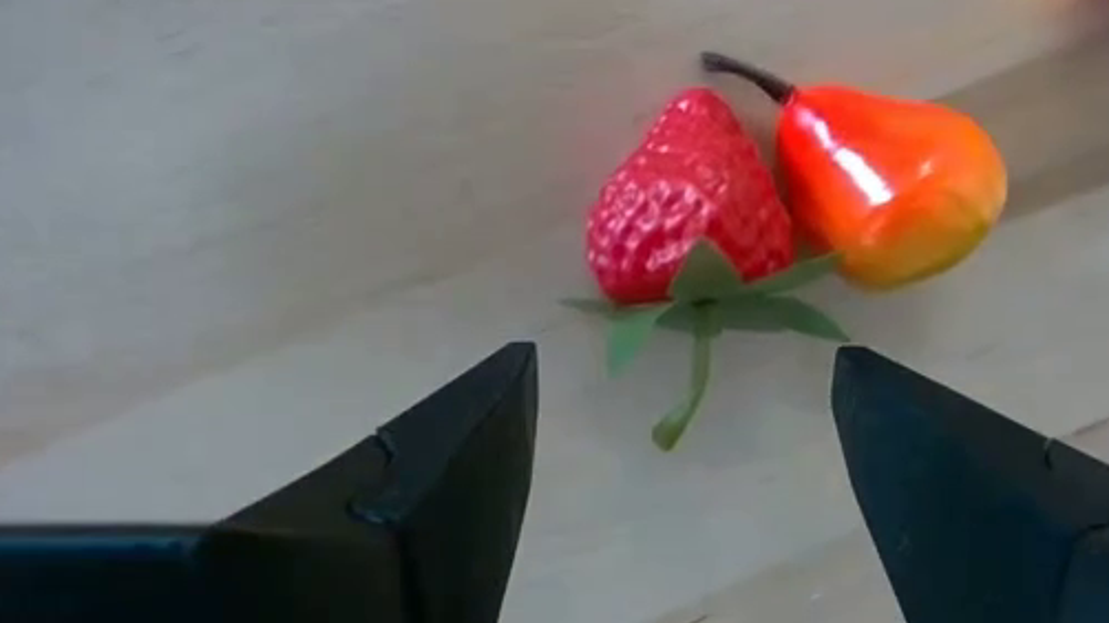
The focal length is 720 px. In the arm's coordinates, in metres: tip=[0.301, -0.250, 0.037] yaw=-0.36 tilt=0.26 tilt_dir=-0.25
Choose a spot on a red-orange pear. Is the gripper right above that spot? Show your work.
Red-orange pear: at (893, 184)
Spot straight below the gripper: (643, 326)
Offset right in the image ≈ 0.030 m
Offset up in the image ≈ 0.029 m
Image right, in the arm's axes = (cos(yaw), sin(yaw)) = (cos(-0.36), sin(-0.36)) = (0.936, -0.352)
Image up, in the arm's axes = (-sin(yaw), cos(yaw)) = (0.352, 0.936)
Move = offset right * image right + offset up * image up = 0.030 * (0.936, -0.352) + 0.029 * (0.352, 0.936) = (0.038, 0.017) m
Goal = tip + move = (0.301, -0.250) + (0.038, 0.017) = (0.339, -0.233) m
Distance to move = sqrt(0.038^2 + 0.017^2) = 0.042 m
Lined up (within 0.02 m)? 0.042 >= 0.02, so no
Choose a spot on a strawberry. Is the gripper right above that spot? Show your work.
Strawberry: at (674, 204)
Spot straight below the gripper: (643, 326)
Offset right in the image ≈ -0.003 m
Offset up in the image ≈ 0.028 m
Image right, in the arm's axes = (cos(yaw), sin(yaw)) = (cos(-0.36), sin(-0.36)) = (0.936, -0.352)
Image up, in the arm's axes = (-sin(yaw), cos(yaw)) = (0.352, 0.936)
Move = offset right * image right + offset up * image up = -0.003 * (0.936, -0.352) + 0.028 * (0.352, 0.936) = (0.007, 0.027) m
Goal = tip + move = (0.301, -0.250) + (0.007, 0.027) = (0.308, -0.223) m
Distance to move = sqrt(0.007^2 + 0.027^2) = 0.028 m
Lined up (within 0.02 m)? 0.028 >= 0.02, so no
